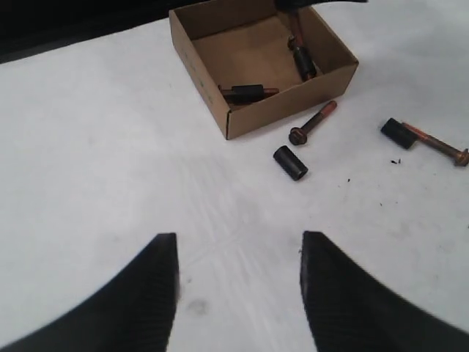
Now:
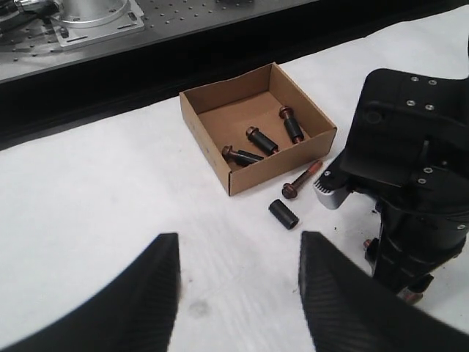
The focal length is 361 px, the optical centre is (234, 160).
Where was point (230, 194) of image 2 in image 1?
[228, 138]
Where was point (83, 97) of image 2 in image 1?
[52, 15]
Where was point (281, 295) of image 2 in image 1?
[284, 255]
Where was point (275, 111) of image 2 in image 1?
[284, 41]
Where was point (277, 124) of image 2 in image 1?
[285, 56]
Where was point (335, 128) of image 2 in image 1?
[356, 63]
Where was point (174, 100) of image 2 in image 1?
[163, 22]
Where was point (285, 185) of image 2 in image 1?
[293, 129]
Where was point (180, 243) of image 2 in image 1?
[170, 192]
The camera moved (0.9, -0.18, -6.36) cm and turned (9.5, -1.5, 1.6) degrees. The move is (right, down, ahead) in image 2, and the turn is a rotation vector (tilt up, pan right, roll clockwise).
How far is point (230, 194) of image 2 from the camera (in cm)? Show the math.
In image 1: (228, 138)
Lens distortion: small
Without the rotation = (228, 138) rotated by (-9.5, 1.5, -1.6) degrees = (238, 198)
Disparity in x = 238 - 230 = 8 px, too small to triangulate
Depth ≈ 43.4 cm
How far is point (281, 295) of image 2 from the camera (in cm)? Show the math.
In image 1: (284, 255)
Lens distortion: small
Without the rotation = (284, 255) rotated by (-9.5, 1.5, -1.6) degrees = (301, 321)
Disparity in y = 321 - 295 = 26 px
Pixels from centre = 321 - 160 = 161 px
Depth = (focal length × move down - pixels from centre × move ahead) / disparity = (361 × (-0.18) - 161 × (-6.36)) / 26 = (-64.98 - (-1023.96)) / 26 = 958.98 / 26 = 36.9 cm
